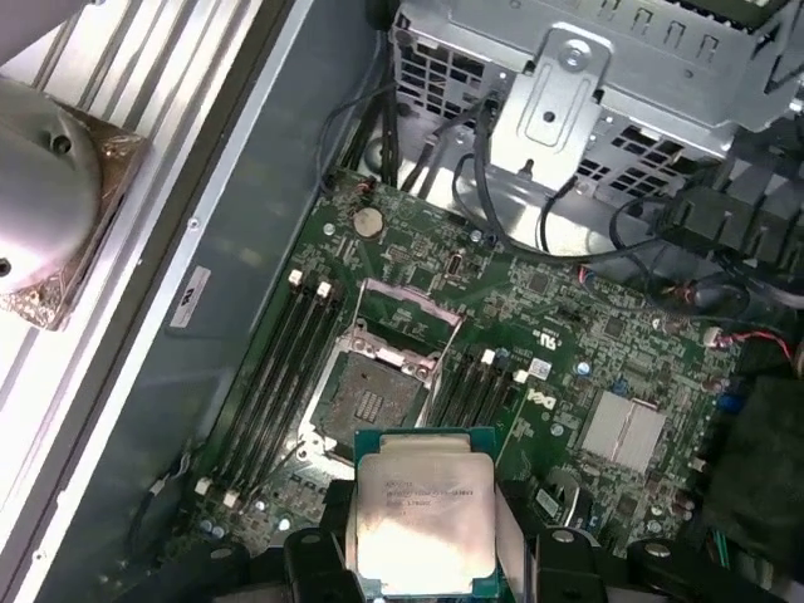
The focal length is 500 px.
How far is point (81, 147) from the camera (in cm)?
34.4
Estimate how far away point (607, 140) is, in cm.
29.2
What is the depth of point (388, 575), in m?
0.152
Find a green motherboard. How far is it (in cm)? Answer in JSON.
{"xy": [403, 320], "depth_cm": 33.7}
